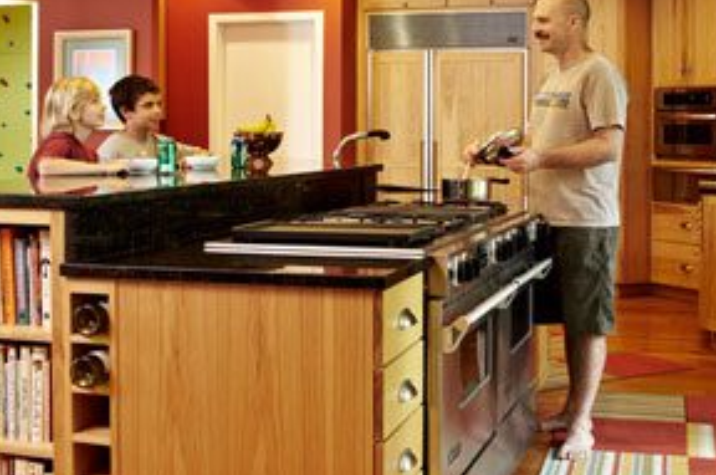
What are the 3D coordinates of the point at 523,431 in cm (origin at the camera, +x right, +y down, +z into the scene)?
(54, 64, 403)

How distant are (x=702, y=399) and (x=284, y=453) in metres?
3.17

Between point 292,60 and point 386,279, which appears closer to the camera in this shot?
point 386,279

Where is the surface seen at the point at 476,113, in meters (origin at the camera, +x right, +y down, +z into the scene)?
(0.85, -0.90, 8.82)

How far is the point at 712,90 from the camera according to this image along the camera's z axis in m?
8.21

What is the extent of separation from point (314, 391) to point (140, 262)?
50 centimetres

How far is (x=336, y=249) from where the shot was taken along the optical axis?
2.77 metres

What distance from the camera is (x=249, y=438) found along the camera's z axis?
249cm

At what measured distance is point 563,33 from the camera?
3.98m

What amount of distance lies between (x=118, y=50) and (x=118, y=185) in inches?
198

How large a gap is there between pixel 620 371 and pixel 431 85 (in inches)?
143

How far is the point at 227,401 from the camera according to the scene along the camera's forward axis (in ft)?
8.18

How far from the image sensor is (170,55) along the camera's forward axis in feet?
29.6

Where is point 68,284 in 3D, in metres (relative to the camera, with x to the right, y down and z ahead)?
(-0.62, 0.10, 2.58)

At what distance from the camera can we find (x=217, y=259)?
105 inches

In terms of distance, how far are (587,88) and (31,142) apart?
25.6 ft

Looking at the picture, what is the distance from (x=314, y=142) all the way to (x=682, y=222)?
2.66 meters

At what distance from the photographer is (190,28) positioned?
8975 mm

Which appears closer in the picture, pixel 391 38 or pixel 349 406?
pixel 349 406

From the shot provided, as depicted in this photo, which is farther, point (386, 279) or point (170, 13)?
point (170, 13)

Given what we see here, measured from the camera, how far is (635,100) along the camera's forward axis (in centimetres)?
861

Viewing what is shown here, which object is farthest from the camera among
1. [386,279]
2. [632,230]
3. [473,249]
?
[632,230]

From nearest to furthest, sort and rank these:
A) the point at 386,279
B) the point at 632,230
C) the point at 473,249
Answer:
the point at 386,279 < the point at 473,249 < the point at 632,230
